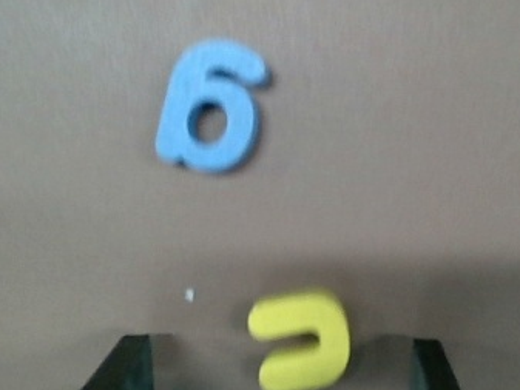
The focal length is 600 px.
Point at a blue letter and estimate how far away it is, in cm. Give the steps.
Location: (205, 74)
Opposite edges: (198, 170), (230, 41)
Size in pixels = sqrt((230 - 198)^2 + (170 - 41)^2) = 133 px
Real size: about 3.4 cm
Depth = focal length * real size / size in pixels = 600 * 3.4 / 133 = 15.3 cm
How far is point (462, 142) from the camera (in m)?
0.158
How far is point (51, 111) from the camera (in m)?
0.163
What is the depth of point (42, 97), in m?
0.163
